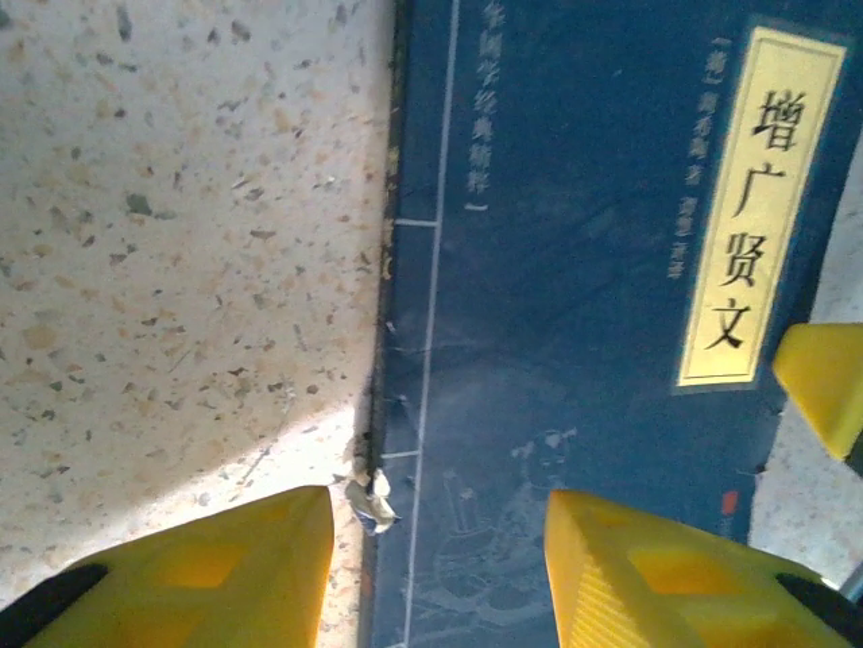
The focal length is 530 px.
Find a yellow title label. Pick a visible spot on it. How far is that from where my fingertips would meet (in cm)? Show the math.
Where the fingertips would meet: pixel (438, 516), depth ≈ 9.3 cm
Yellow title label: pixel (753, 203), depth ≈ 13.9 cm
Ahead = object depth - fingertip depth = 13.9 - 9.3 = 4.6 cm
Right of the fingertips ≈ 8.4 cm
Down from the fingertips ≈ -6.6 cm
Distance = sqrt(ahead^2 + right^2 + down^2) = sqrt(4.6^2 + 8.4^2 + (-6.6)^2) = 11.6 cm
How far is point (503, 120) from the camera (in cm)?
10.8
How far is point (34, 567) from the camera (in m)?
0.093
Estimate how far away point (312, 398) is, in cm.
11.1
